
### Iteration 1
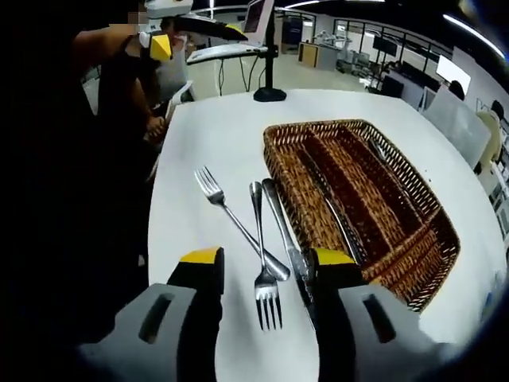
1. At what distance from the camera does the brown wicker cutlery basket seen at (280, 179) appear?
Approx. 9.0 inches
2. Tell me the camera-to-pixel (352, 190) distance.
Approx. 8.0 inches
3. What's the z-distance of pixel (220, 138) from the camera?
Approx. 13.5 inches

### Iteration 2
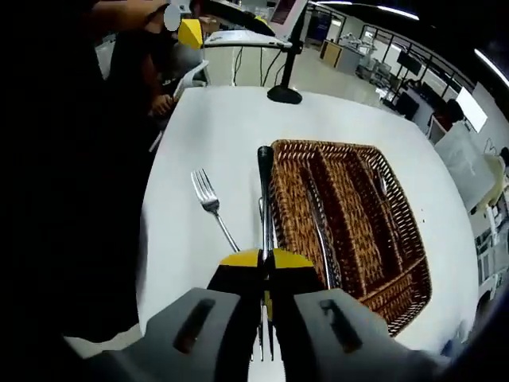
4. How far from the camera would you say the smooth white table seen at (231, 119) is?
Approx. 14.3 inches
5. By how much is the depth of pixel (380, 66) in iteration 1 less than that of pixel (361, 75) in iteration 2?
24.3 inches
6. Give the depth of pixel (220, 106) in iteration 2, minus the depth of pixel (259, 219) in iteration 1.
6.6 inches
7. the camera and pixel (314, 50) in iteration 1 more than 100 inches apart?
Yes
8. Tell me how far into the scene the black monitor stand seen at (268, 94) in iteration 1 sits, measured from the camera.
Approx. 18.0 inches
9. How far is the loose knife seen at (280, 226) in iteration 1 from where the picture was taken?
Approx. 8.4 inches
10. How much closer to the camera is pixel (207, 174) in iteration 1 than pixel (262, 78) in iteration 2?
84.8 inches
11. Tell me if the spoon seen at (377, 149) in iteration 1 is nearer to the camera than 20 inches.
Yes
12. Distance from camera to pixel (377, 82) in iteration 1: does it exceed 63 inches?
Yes
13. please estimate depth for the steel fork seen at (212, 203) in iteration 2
Approx. 9.4 inches
